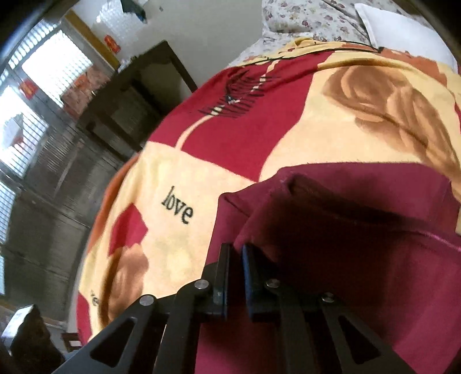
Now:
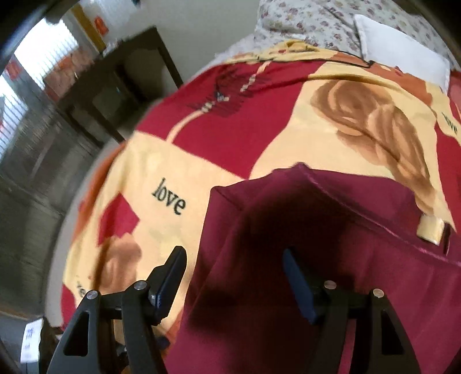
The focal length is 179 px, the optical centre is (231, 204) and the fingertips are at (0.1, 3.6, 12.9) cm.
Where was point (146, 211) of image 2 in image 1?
[154, 221]
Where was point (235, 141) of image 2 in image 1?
[244, 141]
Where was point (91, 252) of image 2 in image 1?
[103, 263]
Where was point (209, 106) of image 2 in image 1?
[219, 110]
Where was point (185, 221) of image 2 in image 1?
[193, 230]
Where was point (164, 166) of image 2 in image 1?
[173, 174]
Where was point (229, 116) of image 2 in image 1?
[239, 117]
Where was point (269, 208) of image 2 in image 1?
[273, 213]
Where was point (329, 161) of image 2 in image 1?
[350, 152]
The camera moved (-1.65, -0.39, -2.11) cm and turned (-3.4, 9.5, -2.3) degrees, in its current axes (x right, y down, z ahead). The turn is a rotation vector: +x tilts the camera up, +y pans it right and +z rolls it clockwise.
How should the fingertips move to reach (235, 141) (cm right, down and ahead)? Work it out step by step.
Same point in image 1: (244, 141)
Lens distortion: small
Corrected for the turn = (244, 141) rotated by (3.4, -9.5, 2.3) degrees = (217, 129)
Parallax in x = 217 − 235 = -18 px
Pixels from centre = 217 − 231 = -14 px
Depth = (focal length × move right − pixels from centre × move ahead) / parallax = (179 × (-1.65) − (-14) × (-2.11)) / (-18) = (-295.35 − 29.54) / (-18) = -324.89 / (-18) = 18.0 cm
Right of the camera ≈ 0.5 cm
Down from the camera ≈ -6.6 cm
Offset = (right, down, depth) − fingertips = (0.5, -6.6, 18.0) − (0.1, 3.6, 12.9) = (0.4, -10.2, 5.1) cm
Between the fingers? no
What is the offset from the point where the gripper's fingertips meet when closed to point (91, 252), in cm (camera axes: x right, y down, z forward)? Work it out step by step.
Same point in image 1: (103, 263)
Lens distortion: too large to triangulate
Estimated depth ≈ 19.2 cm
Right of the camera ≈ -20.3 cm
Down from the camera ≈ 7.0 cm
Offset = (right, down, depth) − fingertips = (-20.3, 7.0, 19.2) − (0.1, 3.6, 12.9) = (-20.4, 3.4, 6.3) cm
Between the fingers? no
